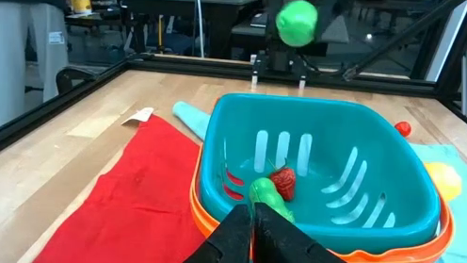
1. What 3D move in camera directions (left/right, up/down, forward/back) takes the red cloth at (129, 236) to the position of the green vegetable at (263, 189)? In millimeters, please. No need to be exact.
123 mm right, 40 mm up and 23 mm forward.
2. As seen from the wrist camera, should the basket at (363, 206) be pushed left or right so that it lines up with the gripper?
Left.
